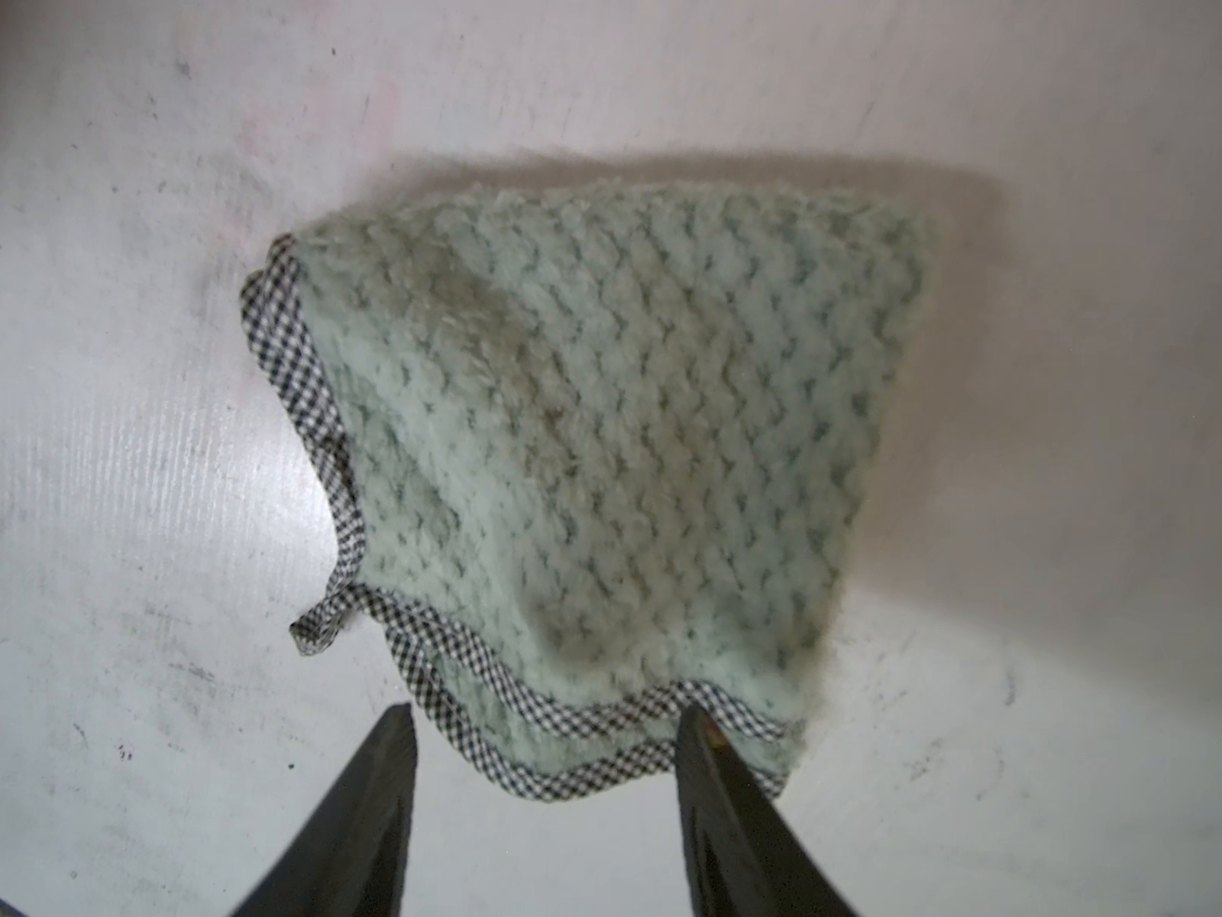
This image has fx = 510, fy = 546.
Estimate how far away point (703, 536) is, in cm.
10.9
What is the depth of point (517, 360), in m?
0.098
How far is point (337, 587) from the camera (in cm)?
14.0
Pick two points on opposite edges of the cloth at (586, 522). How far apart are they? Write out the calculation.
Physical span ≈ 13.1 cm
Edge pixels: (586, 185), (586, 795)
Span in pixels = 795 - 185 = 610 px
